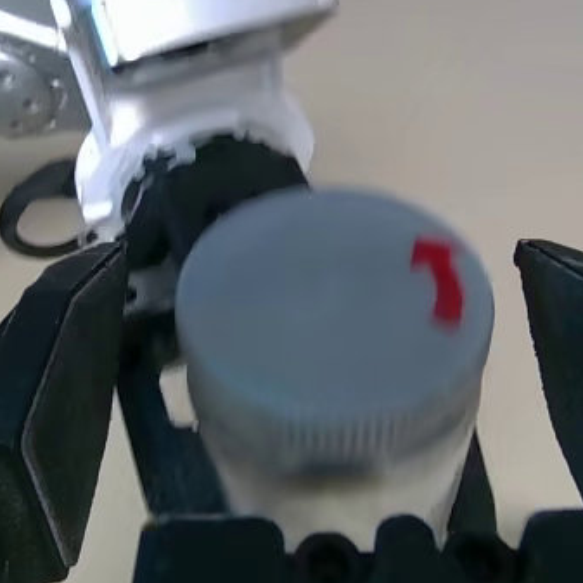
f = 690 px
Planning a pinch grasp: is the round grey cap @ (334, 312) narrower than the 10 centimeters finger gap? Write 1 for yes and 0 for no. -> 1
